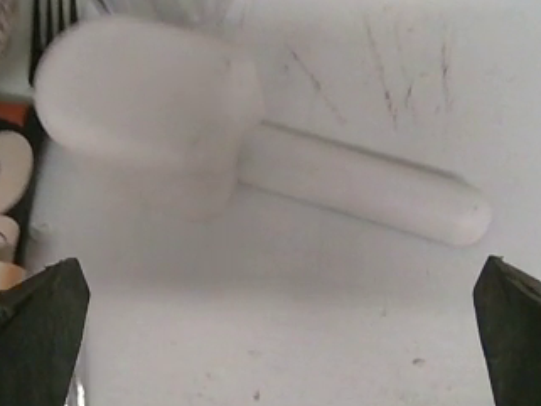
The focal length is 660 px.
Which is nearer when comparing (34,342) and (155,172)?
(34,342)

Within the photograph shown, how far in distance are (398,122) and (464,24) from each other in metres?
0.057

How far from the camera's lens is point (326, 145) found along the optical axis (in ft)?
0.884

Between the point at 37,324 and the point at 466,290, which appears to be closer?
the point at 37,324

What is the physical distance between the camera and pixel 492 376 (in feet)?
0.439

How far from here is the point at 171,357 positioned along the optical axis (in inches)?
9.93

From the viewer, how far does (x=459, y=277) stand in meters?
0.257

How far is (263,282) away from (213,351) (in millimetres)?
33

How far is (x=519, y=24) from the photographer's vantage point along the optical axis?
11.61 inches

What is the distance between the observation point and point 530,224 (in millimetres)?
263

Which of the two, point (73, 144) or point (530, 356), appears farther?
point (73, 144)

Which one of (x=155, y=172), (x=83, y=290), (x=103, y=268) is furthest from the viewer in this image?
(x=103, y=268)

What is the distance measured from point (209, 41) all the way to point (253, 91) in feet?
0.085

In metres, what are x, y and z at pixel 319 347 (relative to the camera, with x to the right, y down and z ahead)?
(0.018, 0.055, 0.251)

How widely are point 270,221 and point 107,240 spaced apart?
0.068 m

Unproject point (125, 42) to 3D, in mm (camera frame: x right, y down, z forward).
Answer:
(-57, -62, 254)

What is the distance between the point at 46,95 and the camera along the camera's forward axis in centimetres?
24.9

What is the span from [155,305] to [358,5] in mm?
163

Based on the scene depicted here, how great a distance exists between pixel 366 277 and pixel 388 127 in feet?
0.217

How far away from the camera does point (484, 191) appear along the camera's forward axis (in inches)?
10.57

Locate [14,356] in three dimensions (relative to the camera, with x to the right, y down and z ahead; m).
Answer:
(-0.041, 0.025, 0.105)

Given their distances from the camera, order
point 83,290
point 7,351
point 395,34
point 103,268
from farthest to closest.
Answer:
point 395,34, point 103,268, point 83,290, point 7,351

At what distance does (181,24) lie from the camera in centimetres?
27.7
